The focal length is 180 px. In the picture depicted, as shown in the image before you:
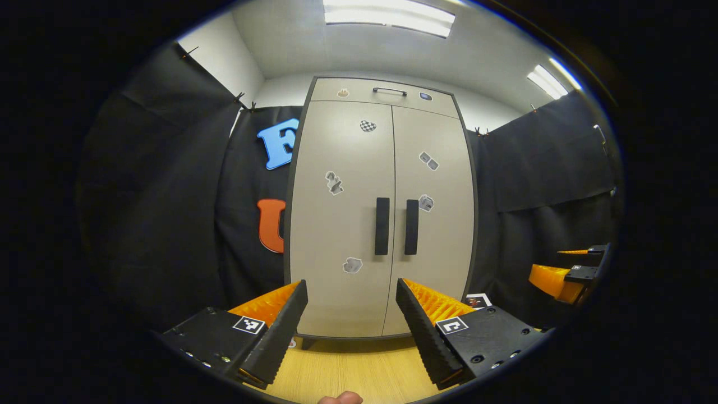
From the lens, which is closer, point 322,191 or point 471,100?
point 322,191

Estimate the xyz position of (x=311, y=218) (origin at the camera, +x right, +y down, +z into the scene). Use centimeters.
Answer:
(-10.5, 3.5, 39.1)

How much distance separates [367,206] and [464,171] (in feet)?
0.986

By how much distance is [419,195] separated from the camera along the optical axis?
421 mm

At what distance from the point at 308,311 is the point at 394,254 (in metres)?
0.278

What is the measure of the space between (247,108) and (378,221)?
1.090 meters

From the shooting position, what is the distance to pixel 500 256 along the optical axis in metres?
0.802

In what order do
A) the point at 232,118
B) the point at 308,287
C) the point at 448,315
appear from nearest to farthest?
the point at 448,315 < the point at 308,287 < the point at 232,118

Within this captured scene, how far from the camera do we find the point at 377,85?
0.457m

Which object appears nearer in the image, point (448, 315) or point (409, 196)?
point (448, 315)

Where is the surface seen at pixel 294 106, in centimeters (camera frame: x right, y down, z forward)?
(-37.2, -65.9, 86.5)

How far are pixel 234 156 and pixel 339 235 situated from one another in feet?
2.584

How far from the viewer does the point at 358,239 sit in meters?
0.398

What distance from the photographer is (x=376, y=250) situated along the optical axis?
14.73 inches

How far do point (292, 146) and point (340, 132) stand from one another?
1.726 feet

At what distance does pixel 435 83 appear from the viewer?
131.9cm

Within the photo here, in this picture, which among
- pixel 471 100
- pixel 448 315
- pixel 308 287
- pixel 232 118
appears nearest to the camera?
pixel 448 315

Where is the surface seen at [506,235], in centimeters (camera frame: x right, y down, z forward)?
(89.0, 20.9, 79.0)

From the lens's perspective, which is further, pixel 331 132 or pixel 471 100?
pixel 471 100

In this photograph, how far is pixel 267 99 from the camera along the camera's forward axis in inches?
37.90

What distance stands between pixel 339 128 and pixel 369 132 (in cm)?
7.9

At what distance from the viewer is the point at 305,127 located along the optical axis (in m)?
0.411

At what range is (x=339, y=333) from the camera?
0.372 metres
